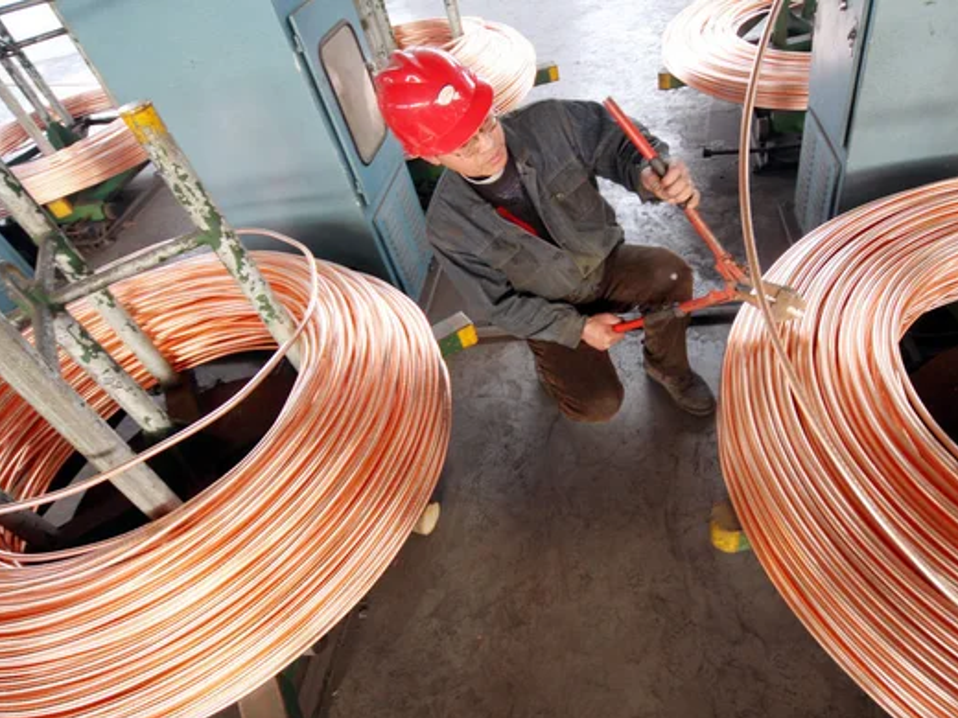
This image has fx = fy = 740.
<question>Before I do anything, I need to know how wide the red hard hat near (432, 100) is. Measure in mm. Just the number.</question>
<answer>218</answer>
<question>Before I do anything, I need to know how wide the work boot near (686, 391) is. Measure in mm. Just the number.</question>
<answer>113</answer>
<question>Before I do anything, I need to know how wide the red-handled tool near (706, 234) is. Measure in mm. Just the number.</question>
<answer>288</answer>
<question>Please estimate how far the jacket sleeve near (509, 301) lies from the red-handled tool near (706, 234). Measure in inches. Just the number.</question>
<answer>20.8</answer>
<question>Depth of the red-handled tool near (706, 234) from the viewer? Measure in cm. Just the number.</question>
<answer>164.8</answer>
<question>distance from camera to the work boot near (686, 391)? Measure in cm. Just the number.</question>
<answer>234.2</answer>
